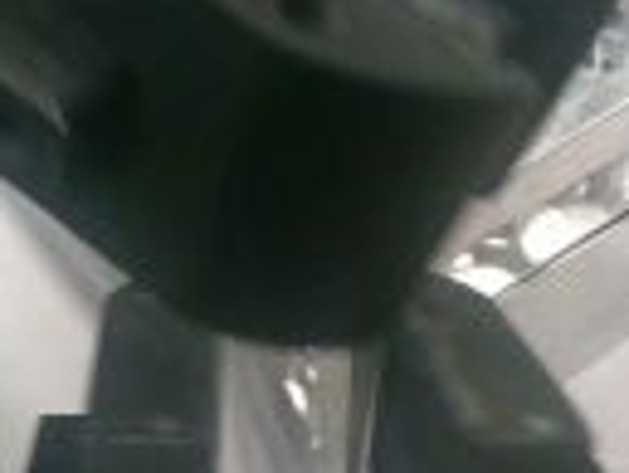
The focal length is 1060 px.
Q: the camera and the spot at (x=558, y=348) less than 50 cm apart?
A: Yes
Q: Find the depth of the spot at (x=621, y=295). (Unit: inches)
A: 9.0 in
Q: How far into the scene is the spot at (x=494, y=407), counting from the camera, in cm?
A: 7.9 cm
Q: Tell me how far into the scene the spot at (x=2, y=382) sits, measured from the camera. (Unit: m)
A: 0.255 m
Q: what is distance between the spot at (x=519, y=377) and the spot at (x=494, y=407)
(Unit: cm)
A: 0.5 cm
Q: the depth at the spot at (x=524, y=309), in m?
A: 0.207 m
